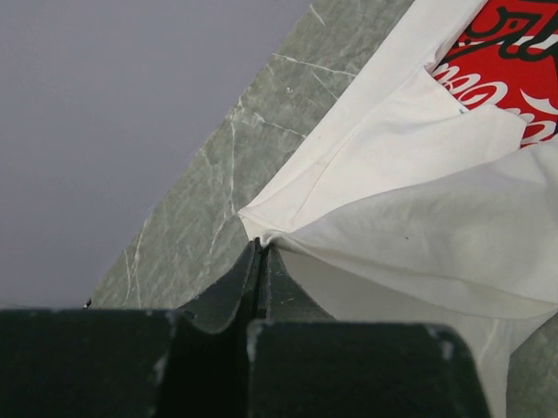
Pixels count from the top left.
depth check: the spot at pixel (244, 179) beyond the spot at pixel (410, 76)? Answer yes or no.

Yes.

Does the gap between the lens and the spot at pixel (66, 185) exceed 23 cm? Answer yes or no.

Yes.

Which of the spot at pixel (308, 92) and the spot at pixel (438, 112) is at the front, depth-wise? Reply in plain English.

The spot at pixel (438, 112).

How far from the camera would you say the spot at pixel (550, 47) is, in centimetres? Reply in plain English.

Depth: 32.8 cm.

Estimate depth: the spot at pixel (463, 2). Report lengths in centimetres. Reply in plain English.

It's roughly 38.9 cm from the lens.

